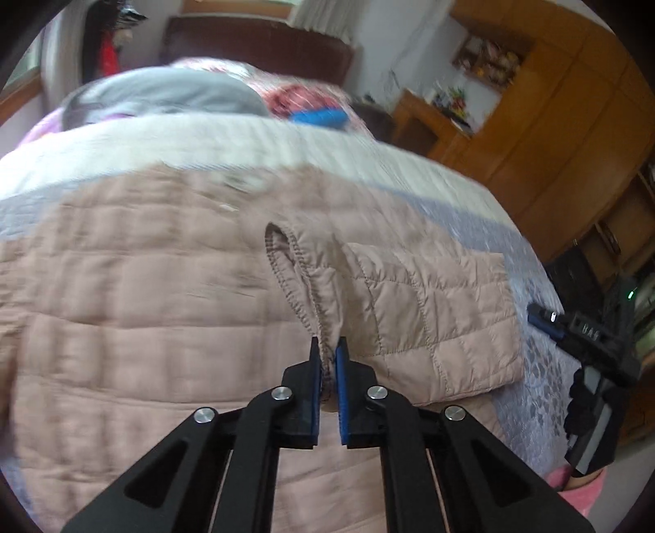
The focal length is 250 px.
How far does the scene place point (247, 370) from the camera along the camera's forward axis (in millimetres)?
173

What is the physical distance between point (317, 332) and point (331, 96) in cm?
214.2

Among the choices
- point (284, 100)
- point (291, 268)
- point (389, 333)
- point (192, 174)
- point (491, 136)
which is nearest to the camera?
point (291, 268)

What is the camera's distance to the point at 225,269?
0.692ft

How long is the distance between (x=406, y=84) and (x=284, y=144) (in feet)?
8.93

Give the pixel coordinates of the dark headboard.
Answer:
(253, 49)

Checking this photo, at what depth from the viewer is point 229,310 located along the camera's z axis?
0.633 ft

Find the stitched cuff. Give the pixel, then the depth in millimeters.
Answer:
[294, 279], 137 millimeters

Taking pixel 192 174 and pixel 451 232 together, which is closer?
pixel 192 174

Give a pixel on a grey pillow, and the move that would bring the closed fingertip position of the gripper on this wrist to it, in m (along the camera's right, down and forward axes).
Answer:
(163, 96), offset (-0.450, -0.536, 0.311)

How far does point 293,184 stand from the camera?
0.30 meters

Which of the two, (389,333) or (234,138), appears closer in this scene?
(389,333)

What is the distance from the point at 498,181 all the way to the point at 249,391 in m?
1.92

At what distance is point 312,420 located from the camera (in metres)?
0.07

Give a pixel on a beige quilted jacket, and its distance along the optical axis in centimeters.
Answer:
(143,308), 16.5 centimeters

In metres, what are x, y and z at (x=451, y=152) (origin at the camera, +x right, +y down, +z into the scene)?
(1.047, -1.061, 1.731)

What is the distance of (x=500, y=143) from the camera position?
4.236ft

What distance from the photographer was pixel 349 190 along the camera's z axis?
328 millimetres

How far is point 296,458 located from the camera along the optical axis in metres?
0.14

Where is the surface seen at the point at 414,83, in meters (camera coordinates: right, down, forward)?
(0.969, -2.172, 2.031)

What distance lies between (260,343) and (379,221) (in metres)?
0.21
